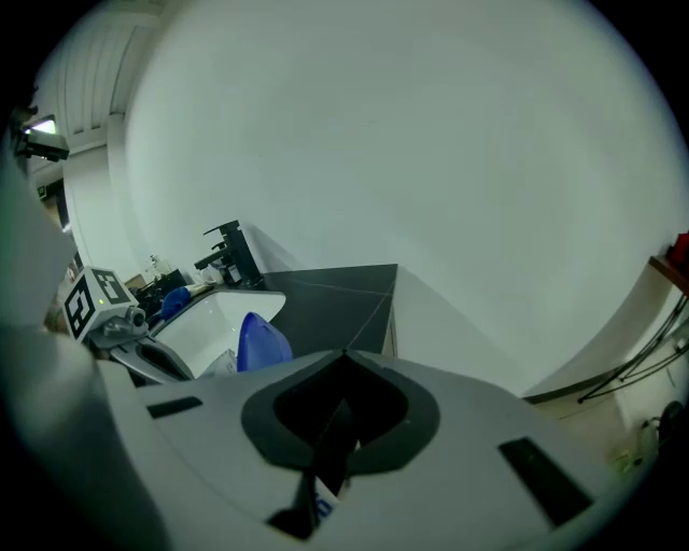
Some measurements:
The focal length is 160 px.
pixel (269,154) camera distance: 0.290 m
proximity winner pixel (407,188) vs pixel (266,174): pixel (407,188)
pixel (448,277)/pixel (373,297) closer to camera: pixel (373,297)
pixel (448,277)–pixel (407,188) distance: 0.187 m
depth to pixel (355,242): 0.330 m
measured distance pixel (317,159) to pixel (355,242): 0.181 m
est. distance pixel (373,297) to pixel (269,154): 0.364 m
